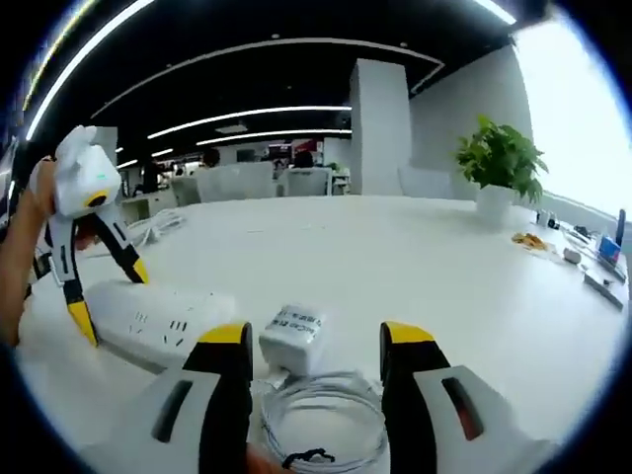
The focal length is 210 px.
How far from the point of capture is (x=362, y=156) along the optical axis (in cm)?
263.4

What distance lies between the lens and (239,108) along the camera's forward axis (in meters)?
3.825

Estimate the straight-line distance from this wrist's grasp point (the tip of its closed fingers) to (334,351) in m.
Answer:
0.036

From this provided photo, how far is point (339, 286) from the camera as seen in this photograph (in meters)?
0.234

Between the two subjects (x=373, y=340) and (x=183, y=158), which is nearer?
(x=373, y=340)

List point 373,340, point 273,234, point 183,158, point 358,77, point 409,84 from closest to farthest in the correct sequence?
point 373,340 < point 273,234 < point 358,77 < point 409,84 < point 183,158

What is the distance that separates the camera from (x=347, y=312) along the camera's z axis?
0.189 metres

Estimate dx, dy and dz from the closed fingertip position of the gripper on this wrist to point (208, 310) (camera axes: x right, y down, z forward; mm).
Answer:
(-96, 4, 16)

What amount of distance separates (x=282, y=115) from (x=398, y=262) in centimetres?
515.0

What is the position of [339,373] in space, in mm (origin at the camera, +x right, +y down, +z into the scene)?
(16, 94, 120)

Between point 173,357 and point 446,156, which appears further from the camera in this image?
point 446,156

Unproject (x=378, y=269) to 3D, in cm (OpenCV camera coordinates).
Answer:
(8.6, 4.5, 27.2)

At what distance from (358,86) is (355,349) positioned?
3.180 m

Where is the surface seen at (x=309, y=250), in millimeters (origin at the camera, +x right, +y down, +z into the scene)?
(-9, 23, 346)

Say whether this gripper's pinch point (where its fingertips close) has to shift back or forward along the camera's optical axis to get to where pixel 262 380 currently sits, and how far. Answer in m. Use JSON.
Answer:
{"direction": "back", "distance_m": 0.019}

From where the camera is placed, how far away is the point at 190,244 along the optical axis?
0.383 m

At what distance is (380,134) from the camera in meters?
2.515

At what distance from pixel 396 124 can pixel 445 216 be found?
2491 millimetres

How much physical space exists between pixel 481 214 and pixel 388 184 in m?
2.378

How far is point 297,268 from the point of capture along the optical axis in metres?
0.283

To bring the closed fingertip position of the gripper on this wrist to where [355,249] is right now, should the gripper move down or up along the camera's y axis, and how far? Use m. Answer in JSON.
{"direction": "up", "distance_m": 0.033}

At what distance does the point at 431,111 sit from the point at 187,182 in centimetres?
365.7

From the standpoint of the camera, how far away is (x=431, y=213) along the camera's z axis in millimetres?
616

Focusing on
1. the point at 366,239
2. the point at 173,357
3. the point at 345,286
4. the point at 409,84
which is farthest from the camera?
the point at 409,84

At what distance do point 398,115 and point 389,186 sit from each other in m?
1.057

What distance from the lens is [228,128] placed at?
169.83 inches

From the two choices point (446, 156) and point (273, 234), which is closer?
point (273, 234)
